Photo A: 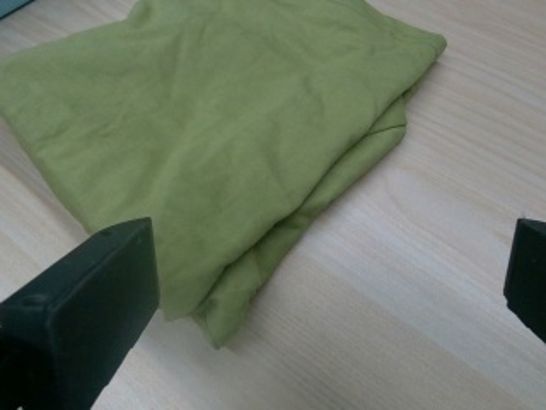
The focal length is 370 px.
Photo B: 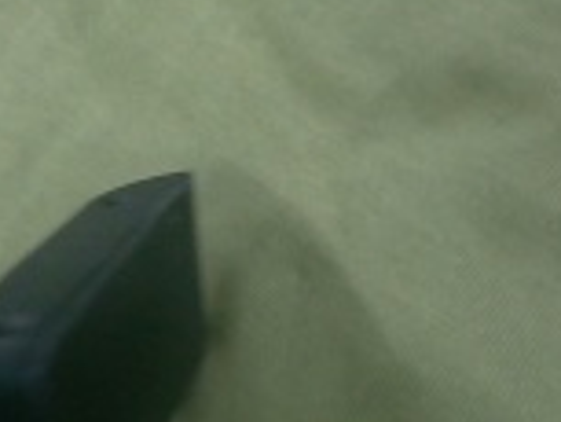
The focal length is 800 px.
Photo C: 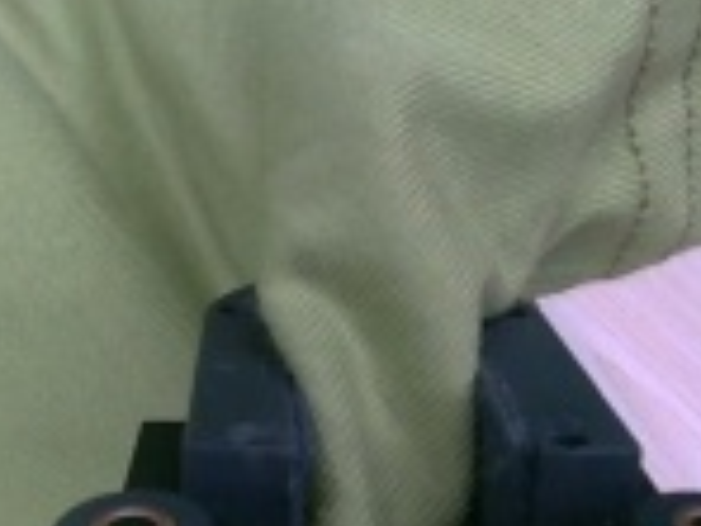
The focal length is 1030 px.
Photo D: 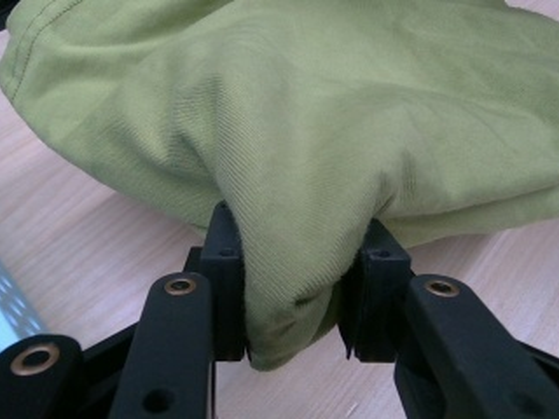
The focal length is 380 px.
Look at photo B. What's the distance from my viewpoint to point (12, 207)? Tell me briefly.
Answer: 11.3 cm from the camera.
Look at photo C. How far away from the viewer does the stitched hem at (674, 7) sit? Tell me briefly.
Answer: Looks like 8.8 cm.
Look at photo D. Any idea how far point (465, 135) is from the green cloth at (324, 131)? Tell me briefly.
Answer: Roughly 4.4 cm.
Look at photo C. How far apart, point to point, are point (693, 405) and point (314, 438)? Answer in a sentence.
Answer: The distance is about 23.5 cm.
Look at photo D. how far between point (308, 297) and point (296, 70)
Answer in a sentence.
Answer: The distance is about 7.4 cm.
